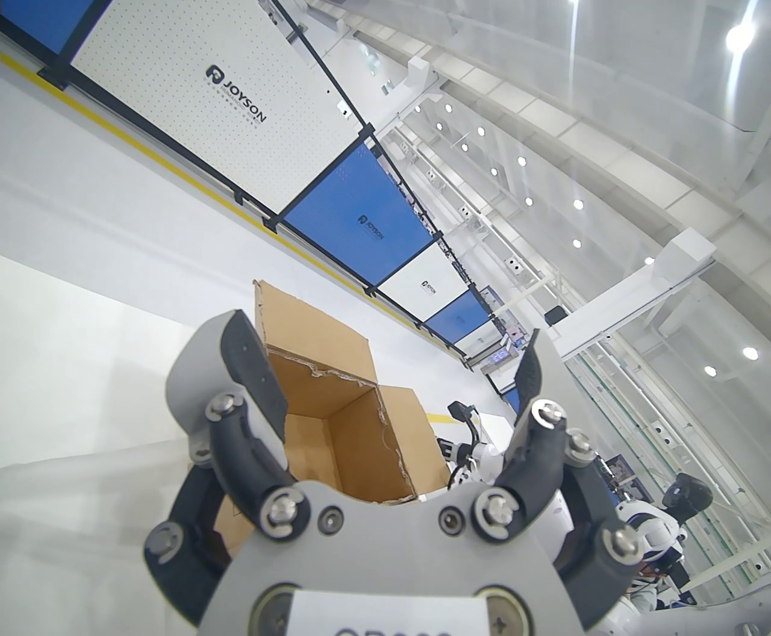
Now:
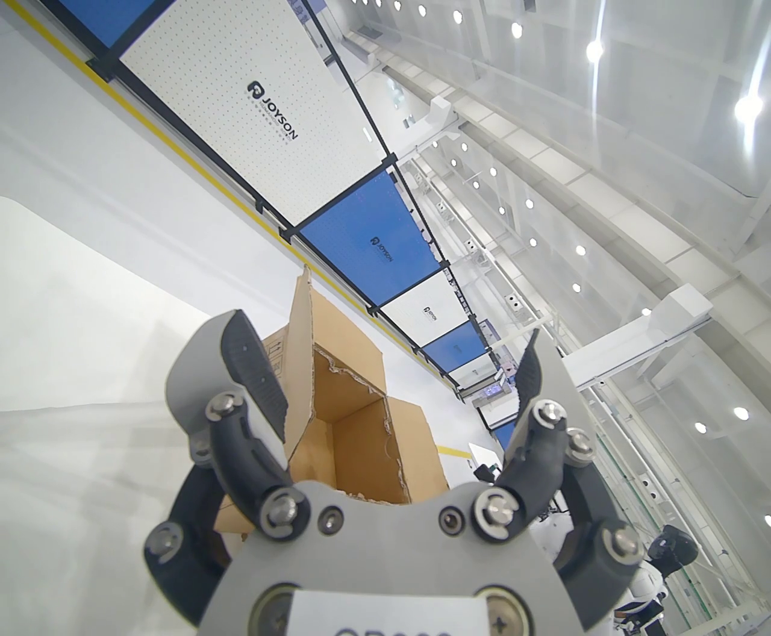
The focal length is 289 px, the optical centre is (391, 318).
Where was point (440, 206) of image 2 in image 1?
[429, 175]
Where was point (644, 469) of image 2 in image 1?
[656, 416]
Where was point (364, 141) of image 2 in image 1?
[339, 115]
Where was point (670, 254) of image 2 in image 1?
[669, 199]
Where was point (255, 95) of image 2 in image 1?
[215, 80]
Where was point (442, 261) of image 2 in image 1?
[435, 233]
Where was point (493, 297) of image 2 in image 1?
[492, 262]
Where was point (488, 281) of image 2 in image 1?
[486, 247]
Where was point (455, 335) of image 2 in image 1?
[457, 306]
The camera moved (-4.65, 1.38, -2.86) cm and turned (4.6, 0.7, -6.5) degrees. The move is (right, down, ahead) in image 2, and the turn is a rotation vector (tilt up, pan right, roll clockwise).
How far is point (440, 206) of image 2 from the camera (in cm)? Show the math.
In image 1: (429, 175)
Lens distortion: small
With the camera's turn undone = (429, 175) rotated by (-4.6, -0.7, 6.5) degrees = (438, 208)
Parallax in x = 438 − 440 = -2 px, too small to triangulate
Depth by eye ≈ 955.5 cm
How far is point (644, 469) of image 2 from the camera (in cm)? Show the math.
In image 1: (656, 416)
Lens distortion: too large to triangulate
Depth by eye ≈ 734.9 cm
